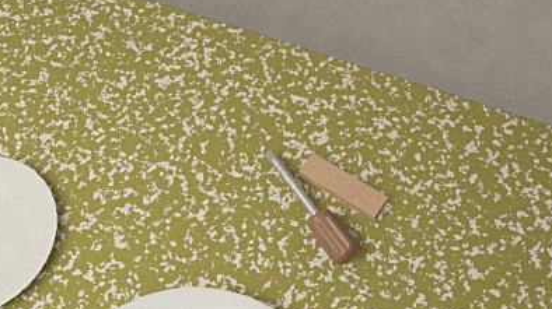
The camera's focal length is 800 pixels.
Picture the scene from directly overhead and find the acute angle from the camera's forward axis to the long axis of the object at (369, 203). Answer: approx. 50°
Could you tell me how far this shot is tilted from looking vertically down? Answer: approx. 28°
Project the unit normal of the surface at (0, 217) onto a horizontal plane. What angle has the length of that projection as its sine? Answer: approx. 0°
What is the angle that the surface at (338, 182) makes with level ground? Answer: approx. 0°
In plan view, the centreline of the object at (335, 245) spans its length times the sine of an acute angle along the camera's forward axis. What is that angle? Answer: approx. 56°
